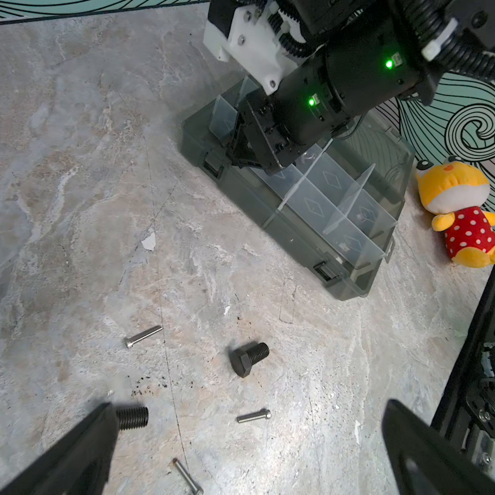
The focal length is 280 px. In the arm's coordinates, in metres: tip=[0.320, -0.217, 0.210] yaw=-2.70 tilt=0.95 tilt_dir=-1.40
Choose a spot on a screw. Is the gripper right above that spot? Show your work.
Screw: pixel (263, 415)
Where the gripper would land: (177, 395)
Offset right in the image: about 0.090 m
Offset up in the image: about -0.018 m
Image right, in the arm's axes = (cos(yaw), sin(yaw)) = (cos(-2.70), sin(-2.70)) = (-0.904, -0.427)
Image up, in the arm's axes = (-sin(yaw), cos(yaw)) = (0.427, -0.904)
Move = offset right * image right + offset up * image up = 0.090 * (-0.904, -0.427) + (-0.018) * (0.427, -0.904) = (-0.089, -0.022) m
New position = tip + move = (0.320, -0.217) + (-0.089, -0.022) = (0.231, -0.239) m
Length of the move = sqrt((-0.089)^2 + (-0.022)^2) = 0.092 m
Lined up (within 0.02 m)? 0.092 >= 0.02, so no
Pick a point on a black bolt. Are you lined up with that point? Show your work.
Black bolt: pixel (244, 359)
Where the gripper would land: (177, 395)
Offset right in the image: about 0.060 m
Offset up in the image: about 0.030 m
Image right, in the arm's axes = (cos(yaw), sin(yaw)) = (cos(-2.70), sin(-2.70)) = (-0.904, -0.427)
Image up, in the arm's axes = (-sin(yaw), cos(yaw)) = (0.427, -0.904)
Move = offset right * image right + offset up * image up = 0.060 * (-0.904, -0.427) + 0.030 * (0.427, -0.904) = (-0.041, -0.053) m
New position = tip + move = (0.320, -0.217) + (-0.041, -0.053) = (0.279, -0.270) m
Length of the move = sqrt((-0.041)^2 + (-0.053)^2) = 0.067 m
Lined up (within 0.02 m)? 0.067 >= 0.02, so no
